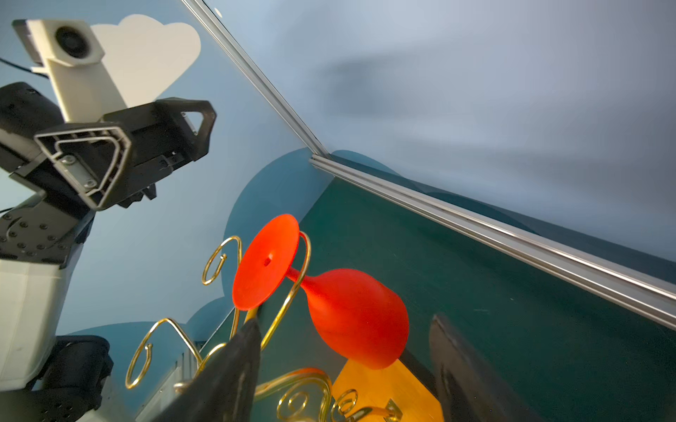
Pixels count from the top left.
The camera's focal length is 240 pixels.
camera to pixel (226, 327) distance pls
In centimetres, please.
Looks like 76.2 centimetres.

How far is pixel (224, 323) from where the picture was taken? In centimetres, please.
Its depth is about 78.2 centimetres.

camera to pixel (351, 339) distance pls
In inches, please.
8.9 inches from the camera.

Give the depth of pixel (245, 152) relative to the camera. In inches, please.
Around 29.2 inches.

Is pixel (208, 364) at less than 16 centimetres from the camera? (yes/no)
Yes

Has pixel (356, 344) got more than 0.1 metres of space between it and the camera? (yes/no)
Yes

